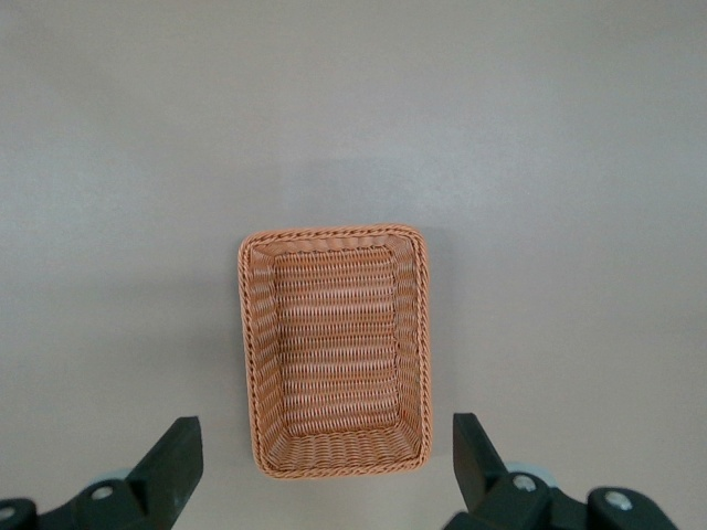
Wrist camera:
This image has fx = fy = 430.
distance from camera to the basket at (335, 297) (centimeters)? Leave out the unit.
61.6
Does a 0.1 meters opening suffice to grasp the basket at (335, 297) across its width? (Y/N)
N.
